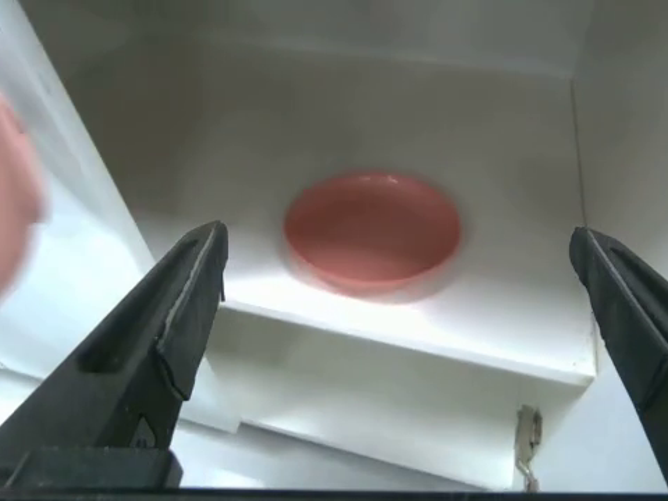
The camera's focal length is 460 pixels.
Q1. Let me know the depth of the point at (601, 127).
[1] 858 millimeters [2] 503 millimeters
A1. 2

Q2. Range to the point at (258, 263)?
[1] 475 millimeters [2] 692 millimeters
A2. 1

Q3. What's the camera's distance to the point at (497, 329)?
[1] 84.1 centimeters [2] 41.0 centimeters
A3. 2

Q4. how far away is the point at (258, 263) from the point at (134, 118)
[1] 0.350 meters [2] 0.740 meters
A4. 1

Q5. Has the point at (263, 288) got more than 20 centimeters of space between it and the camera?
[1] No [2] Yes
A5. 2

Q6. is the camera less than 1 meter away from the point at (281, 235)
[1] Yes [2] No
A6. 1

